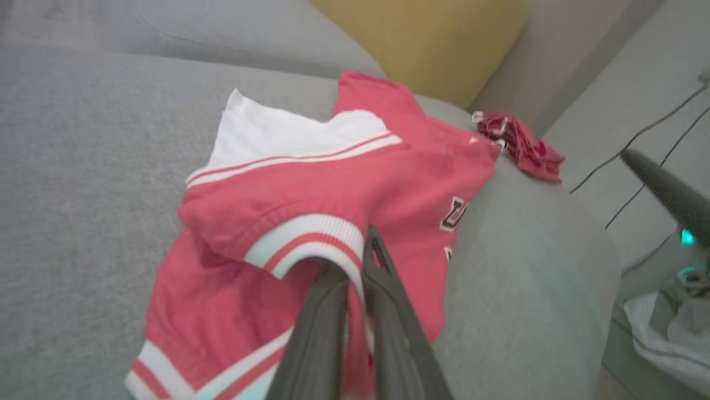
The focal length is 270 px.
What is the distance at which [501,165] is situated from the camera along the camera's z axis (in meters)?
0.40

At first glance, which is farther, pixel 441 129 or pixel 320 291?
pixel 441 129

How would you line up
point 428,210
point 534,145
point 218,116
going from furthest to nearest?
1. point 534,145
2. point 218,116
3. point 428,210

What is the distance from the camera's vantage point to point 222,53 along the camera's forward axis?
42.3cm

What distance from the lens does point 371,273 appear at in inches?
3.06

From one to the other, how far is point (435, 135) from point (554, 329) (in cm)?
21.2

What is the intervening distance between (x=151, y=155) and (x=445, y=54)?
70.4 centimetres

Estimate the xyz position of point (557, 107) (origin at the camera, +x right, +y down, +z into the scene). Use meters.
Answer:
(0.630, -0.324, 0.821)

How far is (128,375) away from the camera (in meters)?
0.09

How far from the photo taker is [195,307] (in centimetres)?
10.9

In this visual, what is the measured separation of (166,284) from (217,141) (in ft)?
0.35

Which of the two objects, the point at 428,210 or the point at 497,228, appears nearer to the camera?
the point at 428,210

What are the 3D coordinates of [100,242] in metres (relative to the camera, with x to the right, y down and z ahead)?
(-0.111, 0.013, 0.114)

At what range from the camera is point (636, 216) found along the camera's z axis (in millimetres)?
807

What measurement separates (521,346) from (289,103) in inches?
11.16

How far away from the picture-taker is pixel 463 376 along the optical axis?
152mm

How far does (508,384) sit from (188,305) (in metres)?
0.19

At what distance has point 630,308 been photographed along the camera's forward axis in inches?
25.58

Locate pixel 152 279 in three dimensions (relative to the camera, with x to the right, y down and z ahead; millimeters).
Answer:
(-87, 29, 114)

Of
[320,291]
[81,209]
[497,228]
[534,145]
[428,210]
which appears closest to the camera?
[320,291]

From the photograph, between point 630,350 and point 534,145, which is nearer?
point 534,145

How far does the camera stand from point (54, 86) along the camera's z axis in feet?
0.54

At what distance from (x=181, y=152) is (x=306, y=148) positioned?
3.06 inches
